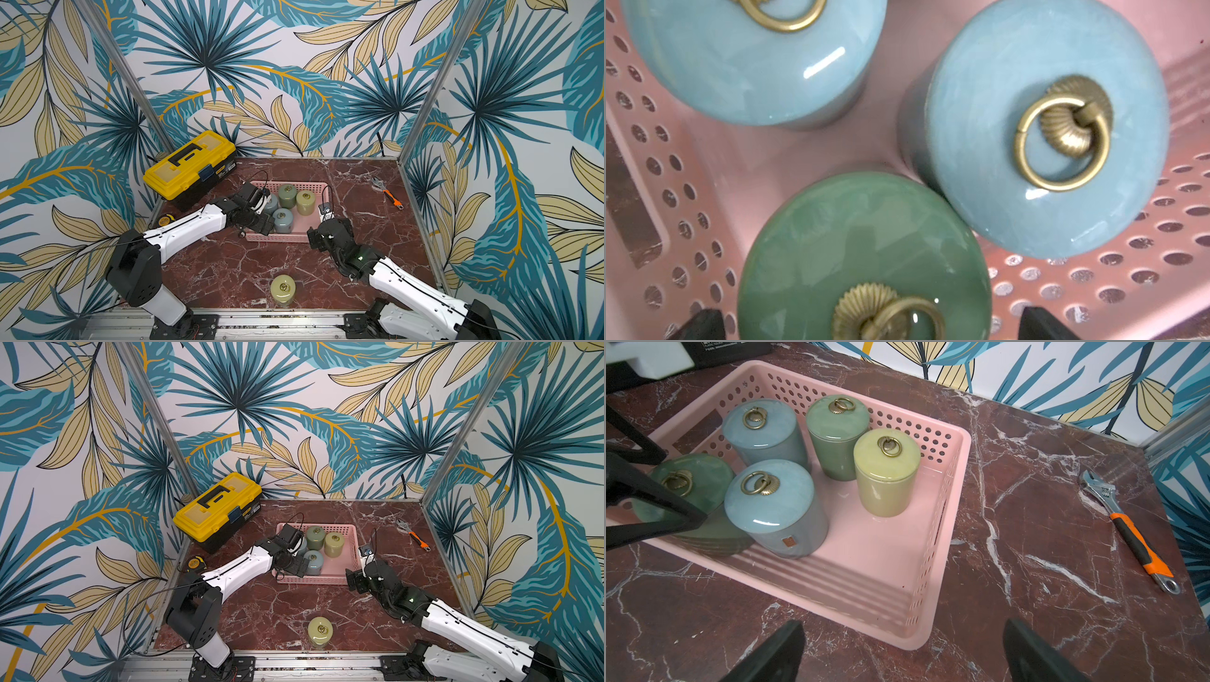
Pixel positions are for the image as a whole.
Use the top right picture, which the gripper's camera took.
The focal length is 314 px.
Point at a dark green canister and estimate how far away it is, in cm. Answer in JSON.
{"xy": [859, 252], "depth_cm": 8.9}
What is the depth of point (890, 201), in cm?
9.4
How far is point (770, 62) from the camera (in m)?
0.087
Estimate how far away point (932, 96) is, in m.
0.096
